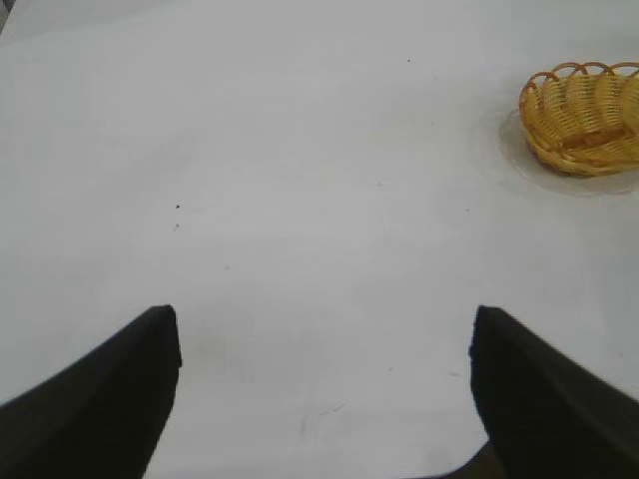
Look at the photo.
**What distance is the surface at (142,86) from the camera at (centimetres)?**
51.7 cm

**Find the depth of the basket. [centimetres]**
46.1 cm

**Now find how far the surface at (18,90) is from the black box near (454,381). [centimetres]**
not in view

